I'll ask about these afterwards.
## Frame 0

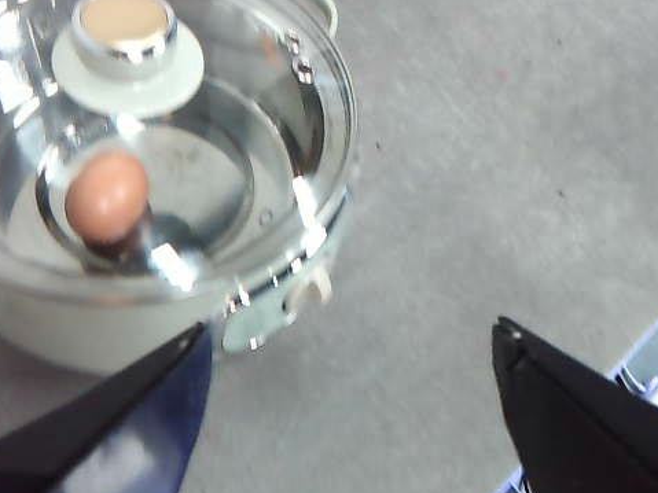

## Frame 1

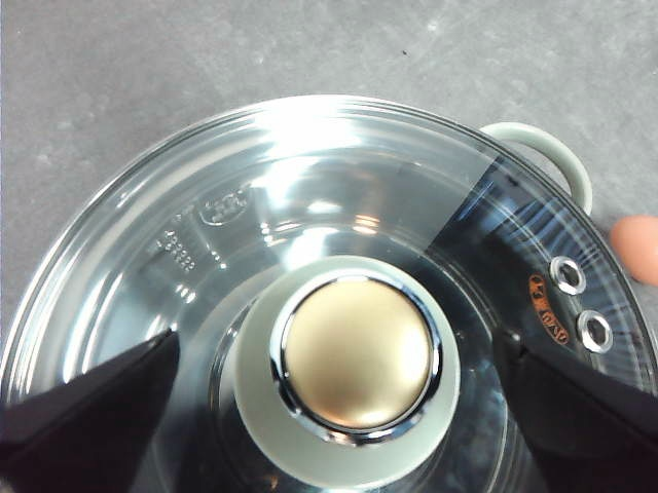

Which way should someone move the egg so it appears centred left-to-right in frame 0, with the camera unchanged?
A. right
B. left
A. right

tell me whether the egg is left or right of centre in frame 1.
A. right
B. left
A. right

